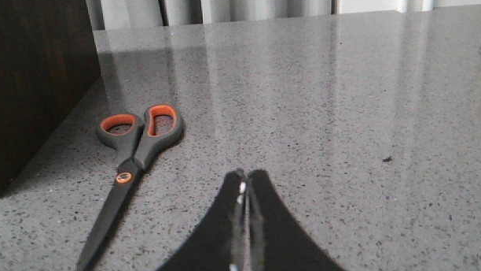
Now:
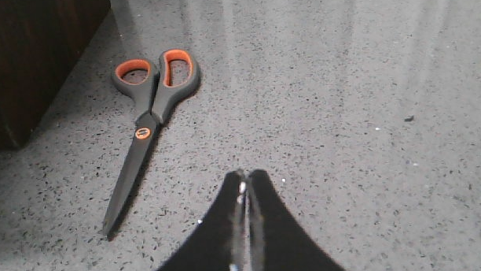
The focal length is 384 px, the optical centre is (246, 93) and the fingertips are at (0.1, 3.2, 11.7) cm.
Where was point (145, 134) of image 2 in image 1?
[126, 178]
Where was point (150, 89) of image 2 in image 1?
[133, 139]
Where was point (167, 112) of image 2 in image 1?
[149, 159]
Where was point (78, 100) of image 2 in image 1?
[61, 152]
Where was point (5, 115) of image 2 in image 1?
out of view
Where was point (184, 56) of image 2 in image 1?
[169, 111]
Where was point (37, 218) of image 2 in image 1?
[8, 261]
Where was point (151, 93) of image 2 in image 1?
[134, 142]
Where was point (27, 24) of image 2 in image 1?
[18, 77]
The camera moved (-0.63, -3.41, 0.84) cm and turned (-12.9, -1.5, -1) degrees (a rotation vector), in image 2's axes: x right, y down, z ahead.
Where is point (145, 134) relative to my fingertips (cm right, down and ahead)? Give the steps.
Same point in image 1: (126, 178)
Lens distortion: small
With the camera's turn undone = (126, 178) rotated by (12.9, 1.5, 1) degrees = (139, 88)
Parallax in y = 88 - 134 = -46 px
Pixels from centre = 88 - 93 = -5 px
Depth = (focal length × move down - pixels from centre × move ahead) / parallax = (384 × (-3.41) - (-5) × 0.84) / (-46) = (-1309.44 - (-4.2)) / (-46) = -1305.24 / (-46) = 28.4 cm
Right of the camera = (x - centre x) × depth / focal length = (145 - 246) × 28.4 / 384 = -7.5 cm
Down from the camera = (y - centre y) × depth / focal length = (134 - 93) × 28.4 / 384 = 3.0 cm
From the fingertips = (right, down, depth) - fingertips = (-7.5, 3.0, 28.4) - (0.1, 3.2, 11.7) = (-7.6, -0.2, 16.7) cm
Between the fingers? no
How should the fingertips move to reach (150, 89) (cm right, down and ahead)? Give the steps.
Same point in image 1: (133, 139)
Lens distortion: small
With the camera's turn undone = (133, 139) rotated by (12.9, 1.5, 1) degrees = (144, 50)
Parallax in y = 50 - 89 = -39 px
Pixels from centre = 50 - 93 = -43 px
Depth = (focal length × move down - pixels from centre × move ahead) / parallax = (384 × (-3.41) - (-43) × 0.84) / (-39) = (-1309.44 - (-36.12)) / (-39) = -1273.32 / (-39) = 32.6 cm
Right of the camera = (x - centre x) × depth / focal length = (150 - 246) × 32.6 / 384 = -8.2 cm
Down from the camera = (y - centre y) × depth / focal length = (89 - 93) × 32.6 / 384 = -0.3 cm
From the fingertips = (right, down, depth) - fingertips = (-8.2, -0.3, 32.6) - (0.1, 3.2, 11.7) = (-8.3, -3.5, 20.9) cm
Between the fingers? no
